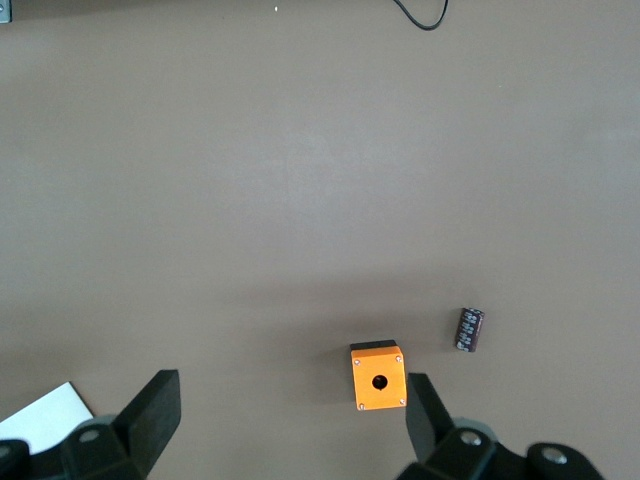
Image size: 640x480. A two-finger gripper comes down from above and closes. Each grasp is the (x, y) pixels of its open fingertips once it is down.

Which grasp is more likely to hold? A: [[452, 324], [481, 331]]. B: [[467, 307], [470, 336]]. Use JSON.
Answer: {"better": "A", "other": "finger_hits_object"}

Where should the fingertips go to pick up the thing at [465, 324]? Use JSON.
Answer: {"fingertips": [[460, 353], [474, 301]]}

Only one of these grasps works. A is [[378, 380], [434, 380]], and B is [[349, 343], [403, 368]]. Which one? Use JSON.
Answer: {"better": "B", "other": "finger_hits_object"}

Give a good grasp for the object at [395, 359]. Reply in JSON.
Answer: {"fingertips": [[346, 375], [403, 370]]}

